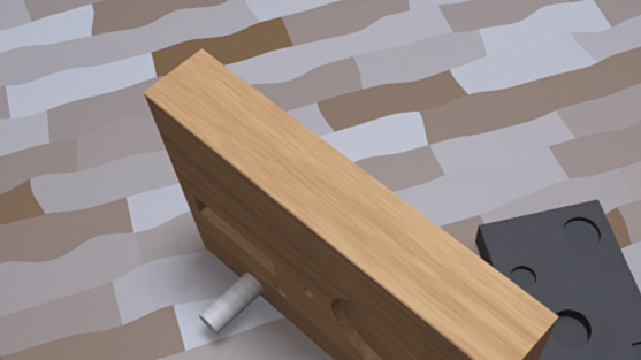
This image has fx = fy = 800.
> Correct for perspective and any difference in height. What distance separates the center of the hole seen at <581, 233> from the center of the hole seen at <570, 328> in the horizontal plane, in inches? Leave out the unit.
2
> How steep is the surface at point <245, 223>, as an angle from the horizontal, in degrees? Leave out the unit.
90
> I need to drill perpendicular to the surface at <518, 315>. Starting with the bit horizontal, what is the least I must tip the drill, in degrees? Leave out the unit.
90
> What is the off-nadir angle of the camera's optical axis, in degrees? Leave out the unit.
34
